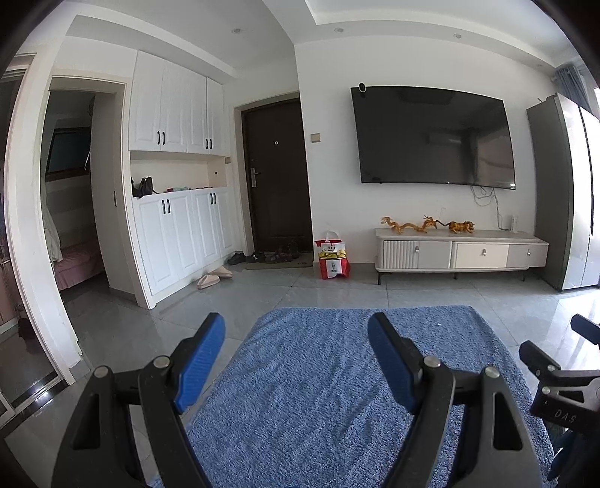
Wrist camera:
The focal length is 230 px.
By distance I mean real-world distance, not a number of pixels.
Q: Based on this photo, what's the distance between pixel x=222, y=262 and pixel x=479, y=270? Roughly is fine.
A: Looks like 270 cm.
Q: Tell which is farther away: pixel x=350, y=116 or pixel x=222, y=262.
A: That's pixel x=222, y=262.
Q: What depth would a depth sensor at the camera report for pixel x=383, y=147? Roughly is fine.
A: It's about 168 cm away.
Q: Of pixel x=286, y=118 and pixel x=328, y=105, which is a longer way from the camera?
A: It would be pixel x=286, y=118.
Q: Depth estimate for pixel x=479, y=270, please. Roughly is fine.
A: 147 cm, roughly.
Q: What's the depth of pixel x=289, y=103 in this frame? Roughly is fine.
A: That's 240 cm.
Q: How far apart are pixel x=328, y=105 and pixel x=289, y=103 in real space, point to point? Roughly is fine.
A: It's about 88 cm.
